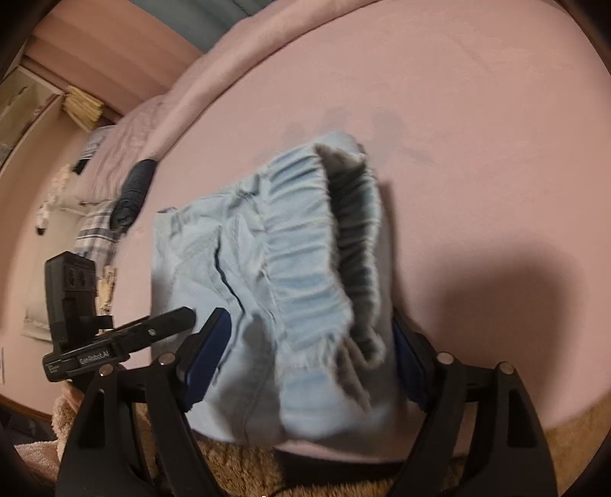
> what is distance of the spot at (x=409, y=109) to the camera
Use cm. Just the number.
13.4
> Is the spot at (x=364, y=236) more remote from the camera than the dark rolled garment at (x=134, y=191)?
nope
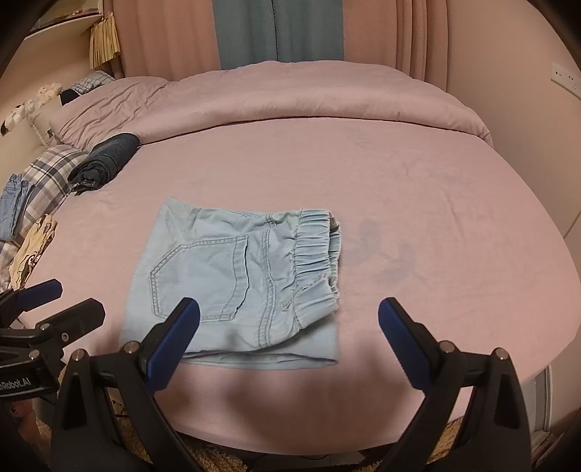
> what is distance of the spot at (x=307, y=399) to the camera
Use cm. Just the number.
14.8
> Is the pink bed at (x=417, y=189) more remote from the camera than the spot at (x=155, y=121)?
nope
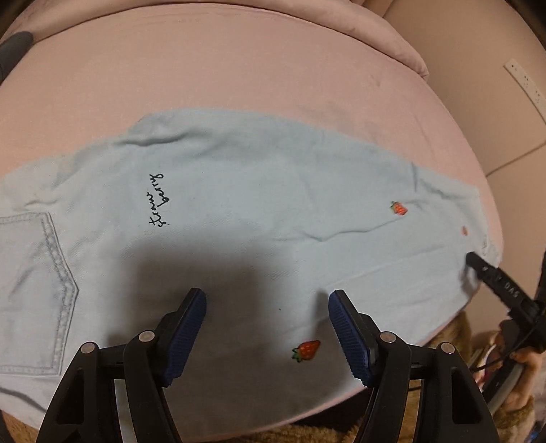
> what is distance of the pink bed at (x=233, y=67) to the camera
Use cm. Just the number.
19.2
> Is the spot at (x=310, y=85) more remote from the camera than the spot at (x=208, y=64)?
yep
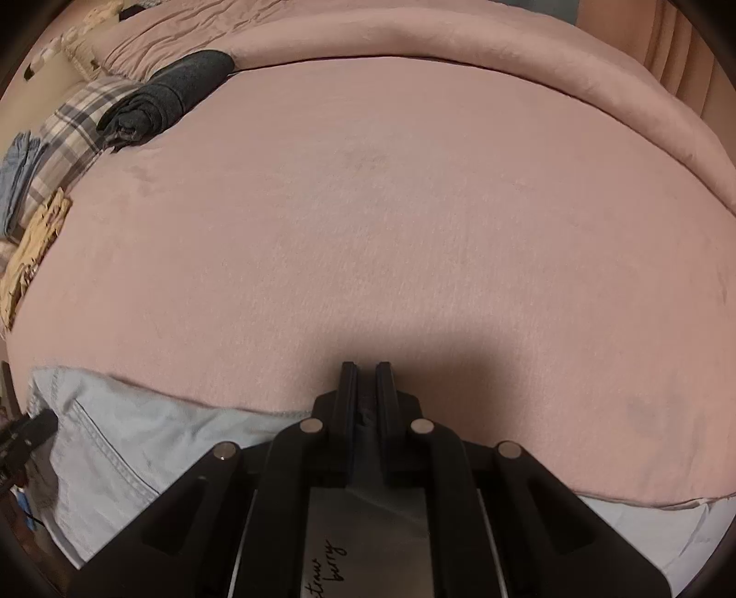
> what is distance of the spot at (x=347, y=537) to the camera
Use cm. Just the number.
8.0
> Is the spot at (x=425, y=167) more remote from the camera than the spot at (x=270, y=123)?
nope
